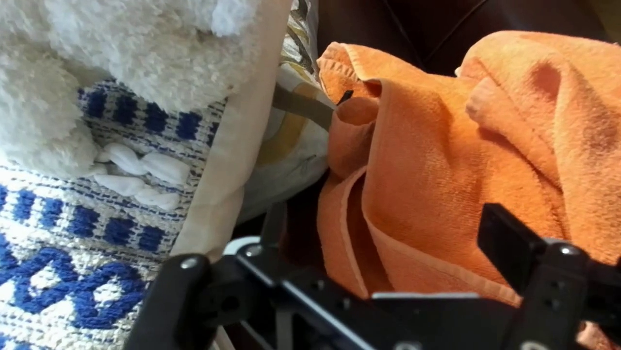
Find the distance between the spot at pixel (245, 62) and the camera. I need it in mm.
194mm.

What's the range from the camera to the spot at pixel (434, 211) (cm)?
25.5cm.

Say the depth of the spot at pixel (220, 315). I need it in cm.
11.4cm.

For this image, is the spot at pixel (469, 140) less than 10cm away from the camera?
Nope.

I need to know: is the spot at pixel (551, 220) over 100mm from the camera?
Yep.

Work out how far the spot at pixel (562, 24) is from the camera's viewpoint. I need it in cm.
44.2cm.

